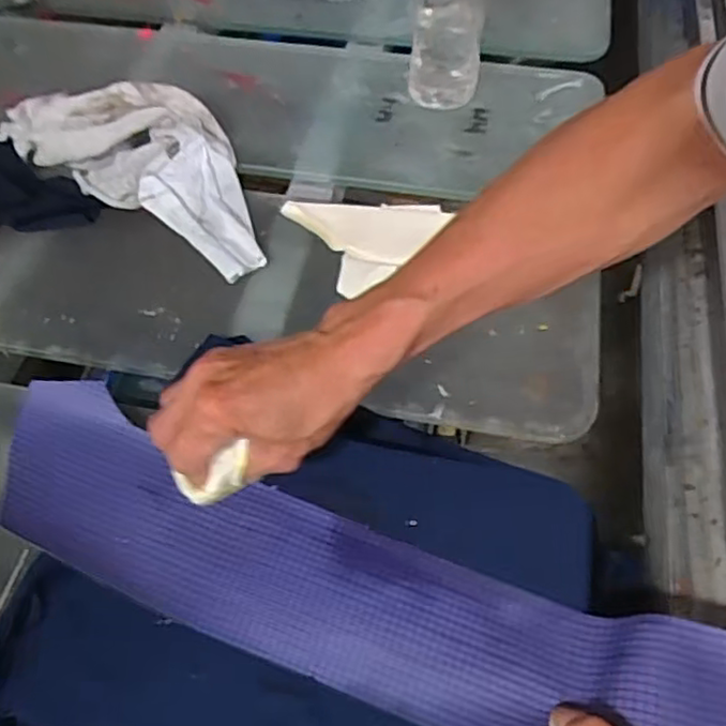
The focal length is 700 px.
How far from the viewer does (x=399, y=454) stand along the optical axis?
1.432 feet

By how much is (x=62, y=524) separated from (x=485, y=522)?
247mm

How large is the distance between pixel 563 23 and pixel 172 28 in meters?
0.400

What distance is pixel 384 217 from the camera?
554mm

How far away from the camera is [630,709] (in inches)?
13.05

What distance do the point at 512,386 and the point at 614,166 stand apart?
17.4 centimetres

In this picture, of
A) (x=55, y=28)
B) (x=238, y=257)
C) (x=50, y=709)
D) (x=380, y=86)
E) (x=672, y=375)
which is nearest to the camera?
(x=50, y=709)

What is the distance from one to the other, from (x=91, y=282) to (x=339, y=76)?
32.0 centimetres

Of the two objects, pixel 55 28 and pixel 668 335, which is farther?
pixel 55 28

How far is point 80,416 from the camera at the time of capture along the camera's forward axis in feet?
1.411

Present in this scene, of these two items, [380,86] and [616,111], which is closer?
[616,111]

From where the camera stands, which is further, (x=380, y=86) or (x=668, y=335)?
(x=380, y=86)

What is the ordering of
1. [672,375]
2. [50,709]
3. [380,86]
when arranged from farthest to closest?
[380,86]
[672,375]
[50,709]

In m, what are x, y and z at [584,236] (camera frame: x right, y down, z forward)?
(0.109, -0.062, 0.353)

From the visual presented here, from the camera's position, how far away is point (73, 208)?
560 mm

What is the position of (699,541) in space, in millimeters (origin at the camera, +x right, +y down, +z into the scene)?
(195, 104, 405)

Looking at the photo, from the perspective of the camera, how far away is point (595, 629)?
36.6 centimetres

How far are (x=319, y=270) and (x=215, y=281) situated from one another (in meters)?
0.079

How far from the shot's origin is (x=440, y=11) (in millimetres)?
614

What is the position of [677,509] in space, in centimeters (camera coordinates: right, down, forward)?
(18.7, 8.7, 41.6)

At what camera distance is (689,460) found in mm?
437

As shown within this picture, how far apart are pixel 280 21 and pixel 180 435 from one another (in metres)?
0.547

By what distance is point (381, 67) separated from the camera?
0.693 m
